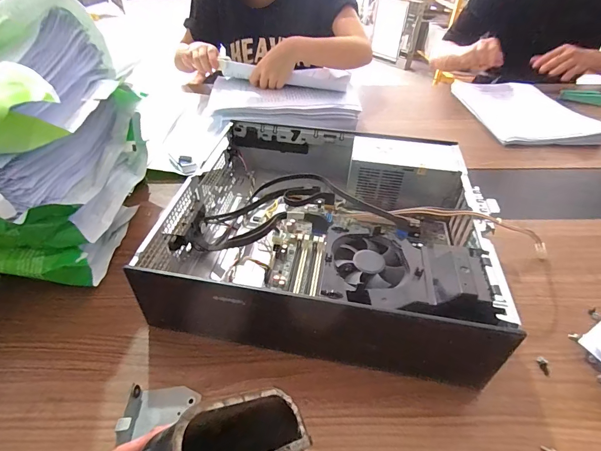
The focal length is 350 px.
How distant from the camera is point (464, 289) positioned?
339mm

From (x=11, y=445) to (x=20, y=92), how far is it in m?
0.334

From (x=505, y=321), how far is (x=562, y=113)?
2.528 ft

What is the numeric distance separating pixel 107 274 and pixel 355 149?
1.275 ft

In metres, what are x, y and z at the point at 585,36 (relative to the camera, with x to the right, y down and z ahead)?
(0.939, -0.624, 1.192)

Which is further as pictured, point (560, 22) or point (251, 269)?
point (560, 22)

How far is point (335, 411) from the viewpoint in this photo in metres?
0.346

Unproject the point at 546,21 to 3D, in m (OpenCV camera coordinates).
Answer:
(0.830, -0.693, 1.213)

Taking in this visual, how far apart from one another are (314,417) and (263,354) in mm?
84

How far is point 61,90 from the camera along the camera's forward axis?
15.86 inches

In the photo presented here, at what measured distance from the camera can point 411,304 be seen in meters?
0.350

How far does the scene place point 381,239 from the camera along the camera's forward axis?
424 mm

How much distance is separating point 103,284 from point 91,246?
77mm

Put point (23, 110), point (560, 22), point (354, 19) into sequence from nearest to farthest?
point (23, 110) < point (354, 19) < point (560, 22)

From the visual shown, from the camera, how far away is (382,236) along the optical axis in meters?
0.427

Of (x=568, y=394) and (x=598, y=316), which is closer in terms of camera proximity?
(x=568, y=394)

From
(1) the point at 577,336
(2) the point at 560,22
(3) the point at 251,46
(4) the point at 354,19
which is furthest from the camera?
(2) the point at 560,22

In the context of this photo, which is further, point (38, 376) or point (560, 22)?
point (560, 22)

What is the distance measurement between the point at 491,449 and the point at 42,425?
0.419 m

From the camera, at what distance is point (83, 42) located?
1.461 ft

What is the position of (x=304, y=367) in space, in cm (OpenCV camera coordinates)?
(0.3, 15.2, 37.9)

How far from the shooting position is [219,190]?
1.879 ft

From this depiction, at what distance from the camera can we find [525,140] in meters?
0.757
